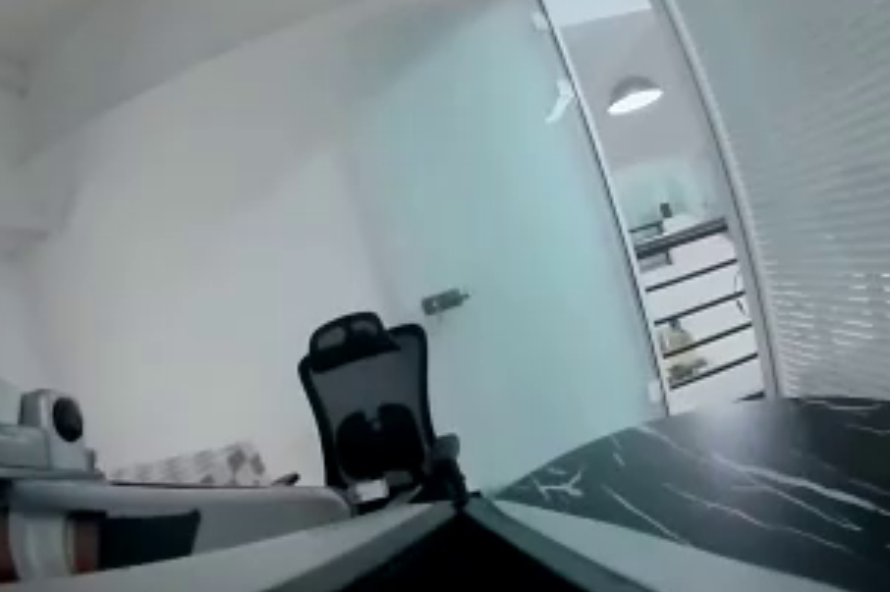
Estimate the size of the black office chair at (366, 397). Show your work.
Real size: about 62.4 cm
Endpoints: (358, 313), (374, 480)
Size in pixels = sqrt((374 - 358)^2 + (480 - 313)^2) = 168 px
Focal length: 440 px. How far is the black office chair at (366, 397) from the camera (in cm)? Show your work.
Distance = focal length * real size / size in pixels = 440 * 62.4 / 168 = 163.4 cm
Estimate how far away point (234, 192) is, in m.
1.91
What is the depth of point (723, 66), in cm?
81.9
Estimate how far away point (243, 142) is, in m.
1.91
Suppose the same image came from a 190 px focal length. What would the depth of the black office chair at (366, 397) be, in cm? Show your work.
Distance = focal length * real size / size in pixels = 190 * 62.4 / 168 = 70.6 cm
